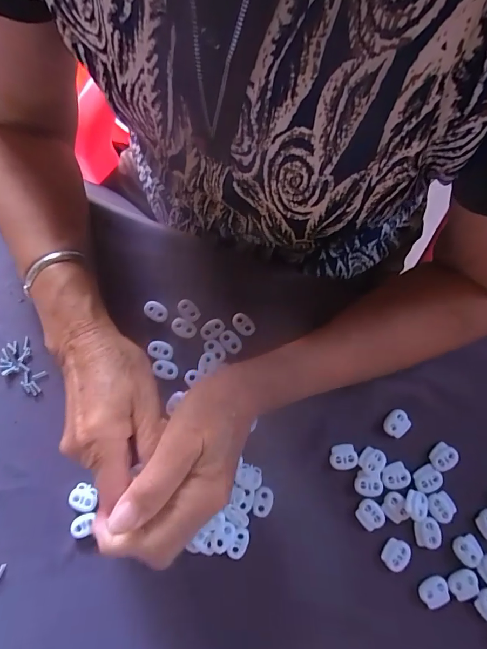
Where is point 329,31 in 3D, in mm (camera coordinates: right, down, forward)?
(36, -123, 162)

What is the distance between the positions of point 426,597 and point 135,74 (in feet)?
1.37

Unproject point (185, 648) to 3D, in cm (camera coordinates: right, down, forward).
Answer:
(-4.4, 24.6, 29.3)

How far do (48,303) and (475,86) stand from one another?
284 mm

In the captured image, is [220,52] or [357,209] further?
[357,209]

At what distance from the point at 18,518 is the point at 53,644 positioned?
9.8cm

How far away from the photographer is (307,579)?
306 millimetres

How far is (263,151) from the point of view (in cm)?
22.4

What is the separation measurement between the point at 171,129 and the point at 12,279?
21.2cm

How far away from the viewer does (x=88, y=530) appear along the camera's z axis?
307 mm

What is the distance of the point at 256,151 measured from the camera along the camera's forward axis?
22.9 centimetres

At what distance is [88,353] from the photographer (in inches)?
10.55

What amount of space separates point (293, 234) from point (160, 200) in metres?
0.18

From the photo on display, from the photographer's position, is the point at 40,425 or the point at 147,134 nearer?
the point at 147,134

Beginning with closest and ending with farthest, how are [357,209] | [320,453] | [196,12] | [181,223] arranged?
1. [196,12]
2. [357,209]
3. [320,453]
4. [181,223]

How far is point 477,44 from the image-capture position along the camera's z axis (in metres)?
0.15

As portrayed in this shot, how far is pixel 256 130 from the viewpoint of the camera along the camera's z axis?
217 millimetres

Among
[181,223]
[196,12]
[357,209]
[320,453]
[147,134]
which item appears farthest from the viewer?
[181,223]

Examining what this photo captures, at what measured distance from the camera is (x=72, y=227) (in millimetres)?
317

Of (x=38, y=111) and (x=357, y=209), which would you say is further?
(x=38, y=111)

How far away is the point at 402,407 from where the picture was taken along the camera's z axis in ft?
1.08

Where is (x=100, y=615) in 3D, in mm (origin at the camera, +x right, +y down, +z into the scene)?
(-112, 227, 301)

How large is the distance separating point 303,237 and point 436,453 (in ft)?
0.68
